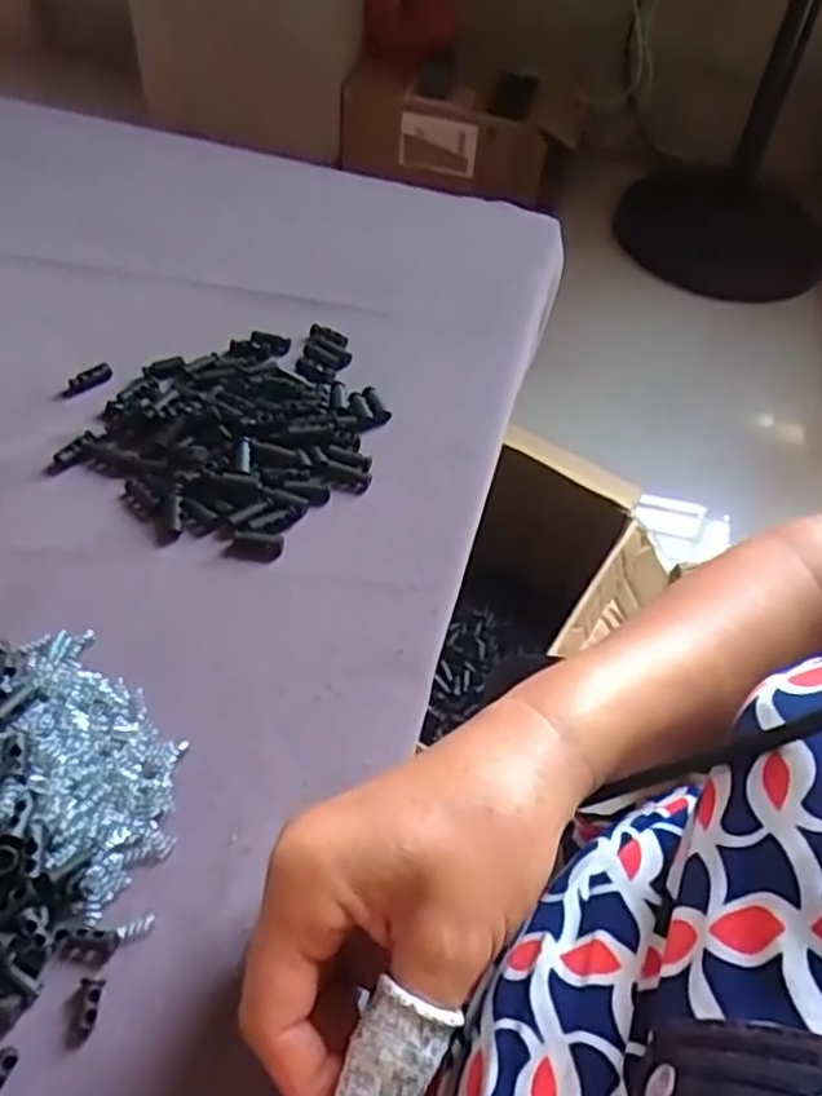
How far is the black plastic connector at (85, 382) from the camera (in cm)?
45.9
